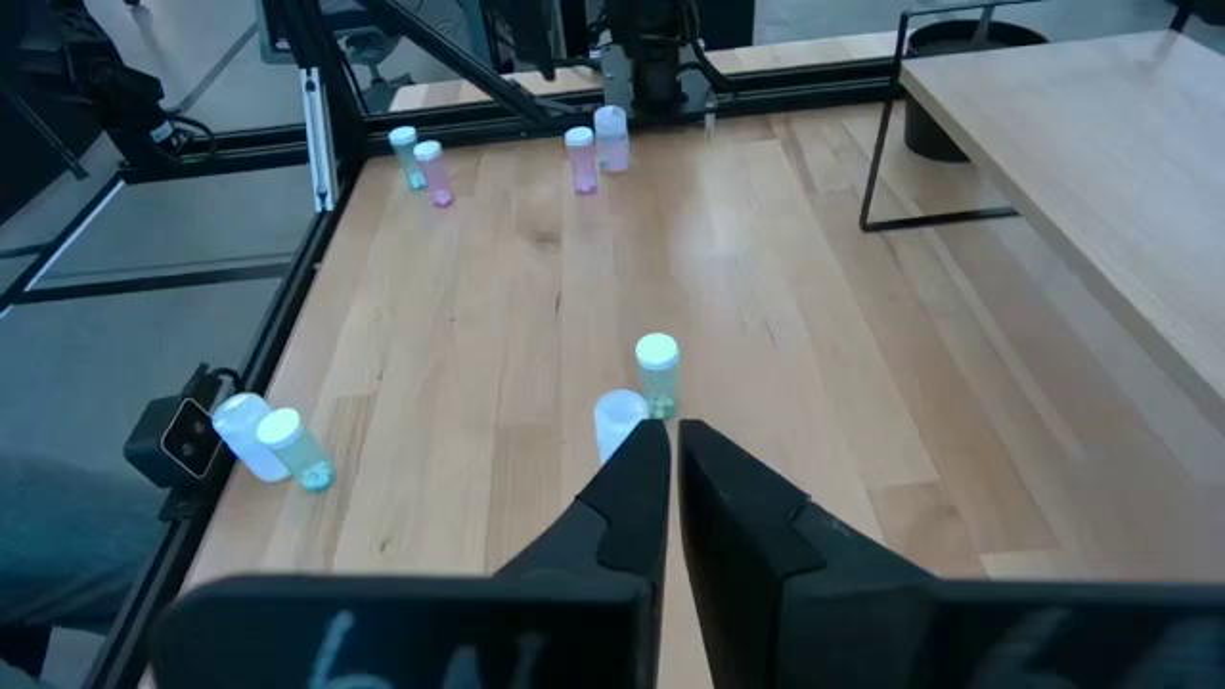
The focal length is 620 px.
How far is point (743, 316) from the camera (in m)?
0.495
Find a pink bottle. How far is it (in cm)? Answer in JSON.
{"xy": [580, 136], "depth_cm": 60.1}
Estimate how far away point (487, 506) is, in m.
0.398
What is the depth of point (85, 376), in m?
1.722
